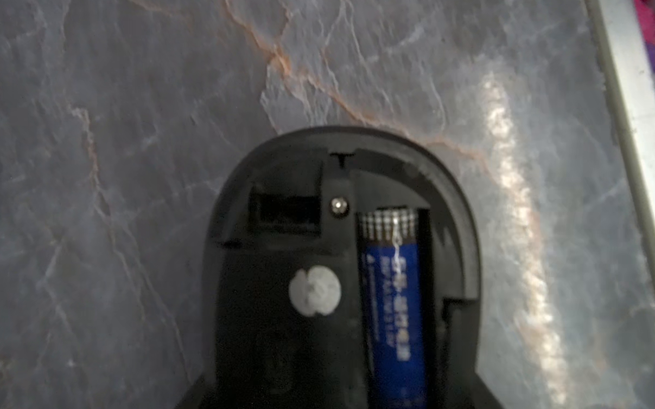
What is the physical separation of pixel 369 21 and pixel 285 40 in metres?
0.025

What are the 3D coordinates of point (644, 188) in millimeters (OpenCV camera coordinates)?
(83, -4, 96)

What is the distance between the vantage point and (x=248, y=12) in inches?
4.26

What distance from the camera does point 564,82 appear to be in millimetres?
97

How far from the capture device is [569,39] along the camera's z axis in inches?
3.79

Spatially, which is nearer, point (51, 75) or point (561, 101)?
point (561, 101)

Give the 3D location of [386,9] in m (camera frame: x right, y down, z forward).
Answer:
(0.017, -0.053, 0.102)

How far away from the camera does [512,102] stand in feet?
0.323

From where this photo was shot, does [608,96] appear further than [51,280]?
No

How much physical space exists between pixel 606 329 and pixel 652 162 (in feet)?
0.141

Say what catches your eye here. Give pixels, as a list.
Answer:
- upturned mouse (264,315)
- blue battery (397,315)

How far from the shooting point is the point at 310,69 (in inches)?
4.16

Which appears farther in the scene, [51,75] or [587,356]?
[51,75]

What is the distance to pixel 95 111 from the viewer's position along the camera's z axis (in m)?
0.115

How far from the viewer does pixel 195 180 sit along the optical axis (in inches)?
4.36

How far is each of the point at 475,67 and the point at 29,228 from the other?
14.5 cm

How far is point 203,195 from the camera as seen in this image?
11.0 cm

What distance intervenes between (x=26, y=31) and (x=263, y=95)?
3.34 inches
